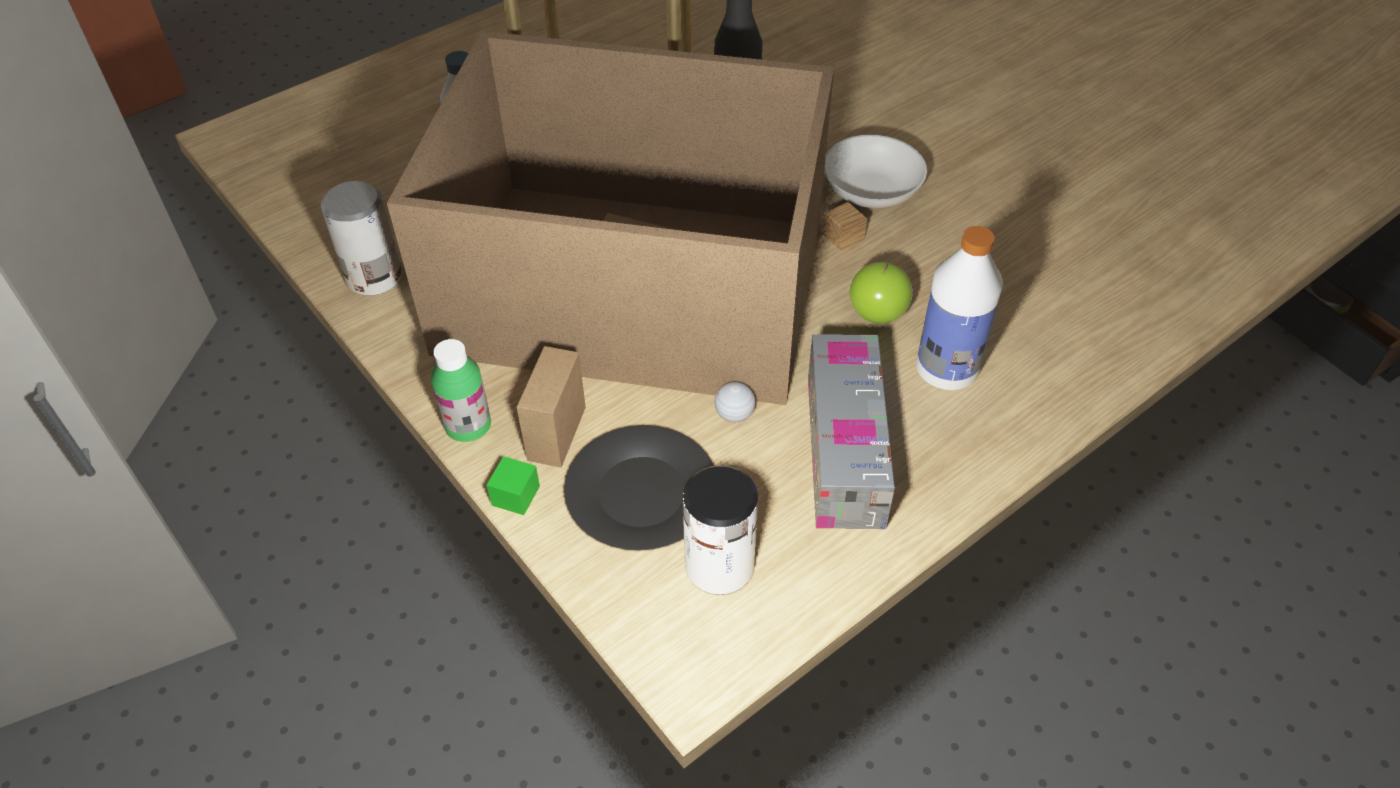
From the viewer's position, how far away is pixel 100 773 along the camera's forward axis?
1663mm

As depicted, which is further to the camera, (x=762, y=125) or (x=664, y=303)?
(x=762, y=125)

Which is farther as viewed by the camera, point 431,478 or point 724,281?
point 431,478

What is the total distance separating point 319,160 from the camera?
150.3 centimetres

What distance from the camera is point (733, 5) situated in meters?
1.378

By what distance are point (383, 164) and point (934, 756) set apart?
1.128 m

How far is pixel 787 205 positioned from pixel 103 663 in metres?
1.207

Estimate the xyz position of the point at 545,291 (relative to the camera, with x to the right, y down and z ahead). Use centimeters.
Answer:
(-15.6, -10.4, 116.7)

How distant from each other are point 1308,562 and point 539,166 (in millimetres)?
1390

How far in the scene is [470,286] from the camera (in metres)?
1.182

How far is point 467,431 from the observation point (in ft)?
3.905

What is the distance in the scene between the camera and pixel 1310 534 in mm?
1915

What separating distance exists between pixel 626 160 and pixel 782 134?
0.197 metres

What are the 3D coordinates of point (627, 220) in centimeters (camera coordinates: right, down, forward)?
(-8.6, -20.6, 137.3)

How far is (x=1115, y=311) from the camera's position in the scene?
4.332 feet

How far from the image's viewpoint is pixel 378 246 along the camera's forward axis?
129.2 centimetres

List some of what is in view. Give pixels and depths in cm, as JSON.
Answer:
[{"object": "plate", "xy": [633, 486], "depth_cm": 116.1}, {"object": "ball", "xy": [734, 402], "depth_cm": 118.7}]

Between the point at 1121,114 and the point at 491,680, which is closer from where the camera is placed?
the point at 1121,114
